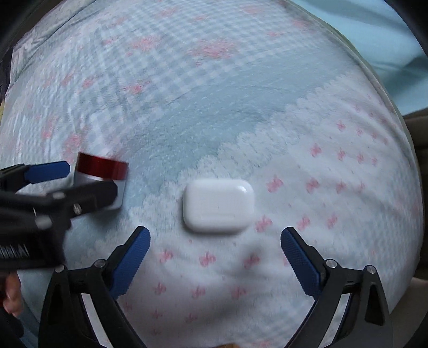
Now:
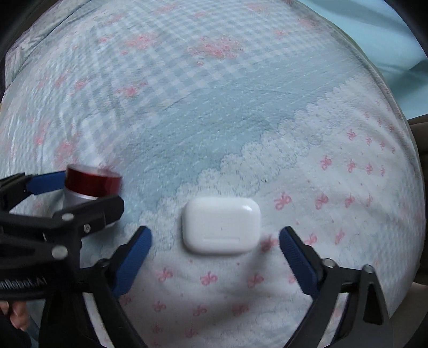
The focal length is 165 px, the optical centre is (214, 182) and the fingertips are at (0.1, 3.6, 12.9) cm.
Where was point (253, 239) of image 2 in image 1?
[248, 217]
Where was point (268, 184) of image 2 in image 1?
[261, 169]
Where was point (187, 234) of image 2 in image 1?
[187, 213]
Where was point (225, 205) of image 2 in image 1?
[221, 186]
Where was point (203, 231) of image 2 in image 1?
[202, 210]
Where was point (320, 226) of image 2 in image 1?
[312, 209]
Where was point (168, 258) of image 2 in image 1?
[169, 239]
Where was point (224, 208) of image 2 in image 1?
[220, 188]
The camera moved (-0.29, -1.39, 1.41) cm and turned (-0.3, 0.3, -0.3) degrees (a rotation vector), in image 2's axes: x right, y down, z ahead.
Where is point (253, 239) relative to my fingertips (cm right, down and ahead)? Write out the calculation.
In image 1: (248, 217)
Lens distortion: too large to triangulate
Estimated depth ≈ 10.9 cm
Right of the camera ≈ 2.8 cm
Down from the camera ≈ 4.0 cm
Offset = (right, down, depth) - fingertips = (2.8, 4.0, 10.9) - (0.1, 3.6, 12.9) = (2.7, 0.4, -2.0) cm
If I closed now, would that point be between the fingertips? maybe
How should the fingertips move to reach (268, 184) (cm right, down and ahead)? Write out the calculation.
In image 1: (261, 169)
Lens distortion: small
Without the rotation = (261, 169) rotated by (0.3, -0.3, 0.3) degrees = (260, 168)
Shift in y = 168 - 184 = -16 px
Pixels from centre = 168 - 182 = -14 px
Depth = (focal length * move down - pixels from centre * move ahead) / shift = (165 * (-1.39) - (-14) * 1.41) / (-16) = (-229.35 - (-19.74)) / (-16) = -209.61 / (-16) = 13.1 cm
Right of the camera ≈ 4.5 cm
Down from the camera ≈ 0.2 cm
Offset = (right, down, depth) - fingertips = (4.5, 0.2, 13.1) - (0.1, 3.6, 12.9) = (4.4, -3.4, 0.2) cm
If I closed now, would that point be between the fingertips? no
